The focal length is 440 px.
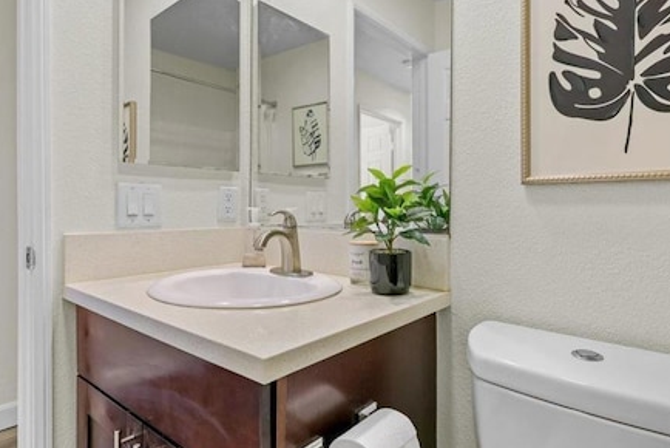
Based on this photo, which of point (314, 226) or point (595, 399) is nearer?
point (595, 399)

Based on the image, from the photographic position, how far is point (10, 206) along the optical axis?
2175 mm

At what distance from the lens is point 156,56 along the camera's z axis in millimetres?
1320

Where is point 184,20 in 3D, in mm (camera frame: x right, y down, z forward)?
(-476, -649, 1384)

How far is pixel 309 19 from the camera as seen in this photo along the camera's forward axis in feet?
4.50

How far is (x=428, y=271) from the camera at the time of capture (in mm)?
1060

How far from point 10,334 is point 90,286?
4.86 feet

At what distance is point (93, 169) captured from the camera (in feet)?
3.98

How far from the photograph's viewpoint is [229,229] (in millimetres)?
1506

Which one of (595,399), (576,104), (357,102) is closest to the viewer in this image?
(595,399)

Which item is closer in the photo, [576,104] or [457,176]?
[576,104]

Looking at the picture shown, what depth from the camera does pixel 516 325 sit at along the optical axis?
909 mm

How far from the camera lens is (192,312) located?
0.87 metres

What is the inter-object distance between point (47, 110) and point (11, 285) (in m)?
1.46

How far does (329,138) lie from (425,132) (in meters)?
0.36

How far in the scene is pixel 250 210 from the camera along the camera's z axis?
1.50 m

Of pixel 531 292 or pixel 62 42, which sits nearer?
pixel 531 292

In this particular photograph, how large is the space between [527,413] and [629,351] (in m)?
0.22

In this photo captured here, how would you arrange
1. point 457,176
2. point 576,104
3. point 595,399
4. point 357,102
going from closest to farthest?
point 595,399, point 576,104, point 457,176, point 357,102

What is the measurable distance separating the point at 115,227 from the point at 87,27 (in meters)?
0.55

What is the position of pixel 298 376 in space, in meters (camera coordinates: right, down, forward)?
(-0.05, 0.24, 0.70)

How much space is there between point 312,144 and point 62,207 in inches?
27.6

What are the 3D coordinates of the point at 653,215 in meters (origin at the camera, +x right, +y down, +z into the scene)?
(0.57, -0.02, 0.75)
